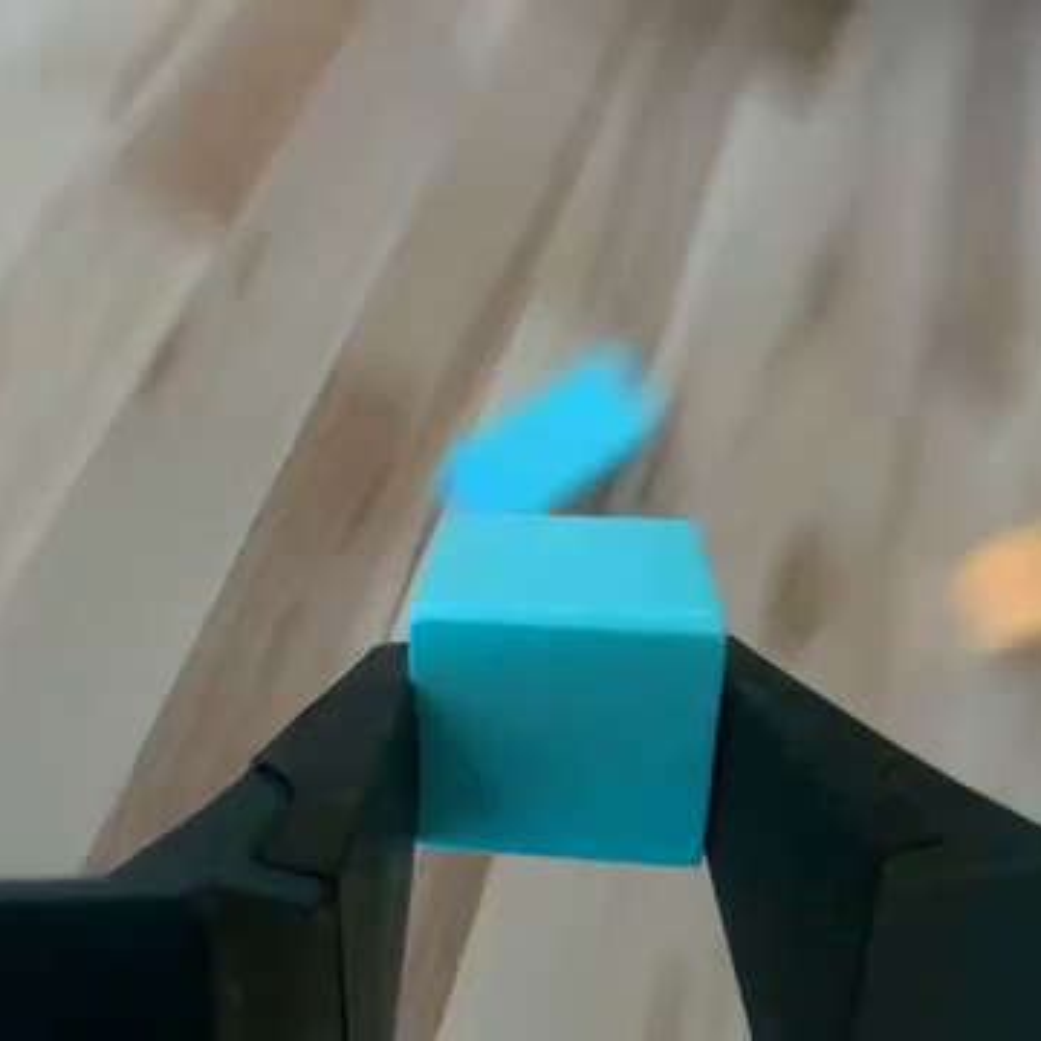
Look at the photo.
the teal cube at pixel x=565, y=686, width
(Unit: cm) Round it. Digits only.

3

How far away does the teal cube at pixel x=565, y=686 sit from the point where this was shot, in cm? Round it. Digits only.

9

